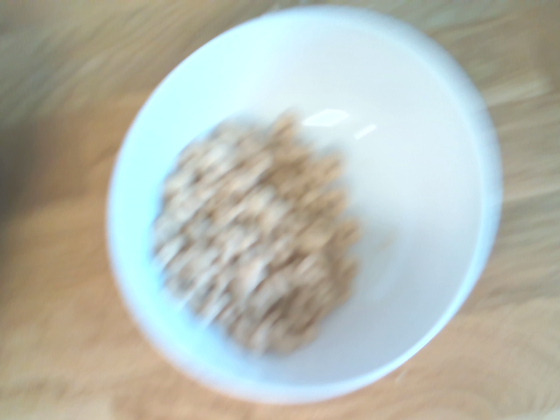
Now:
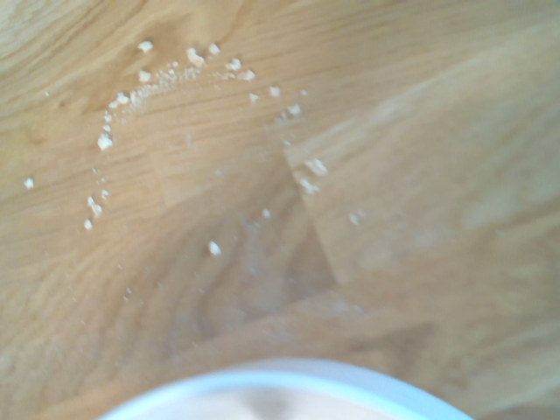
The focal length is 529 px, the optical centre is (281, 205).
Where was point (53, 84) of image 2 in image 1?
out of view
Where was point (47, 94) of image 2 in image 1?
out of view
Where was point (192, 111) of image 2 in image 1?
out of view
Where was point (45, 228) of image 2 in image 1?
out of view
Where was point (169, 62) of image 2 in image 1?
out of view
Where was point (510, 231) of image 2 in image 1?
[431, 40]
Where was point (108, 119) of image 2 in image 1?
out of view
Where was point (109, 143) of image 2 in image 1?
out of view
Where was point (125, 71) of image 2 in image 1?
out of view
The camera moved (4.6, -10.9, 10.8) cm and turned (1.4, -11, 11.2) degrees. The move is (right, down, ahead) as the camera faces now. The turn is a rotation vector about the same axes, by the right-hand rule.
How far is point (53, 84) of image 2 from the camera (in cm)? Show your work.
Match in image 1: out of view, so can't triangulate
Depth ≈ 22.6 cm
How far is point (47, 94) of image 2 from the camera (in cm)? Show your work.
Match in image 1: out of view, so can't triangulate
Depth ≈ 22.6 cm
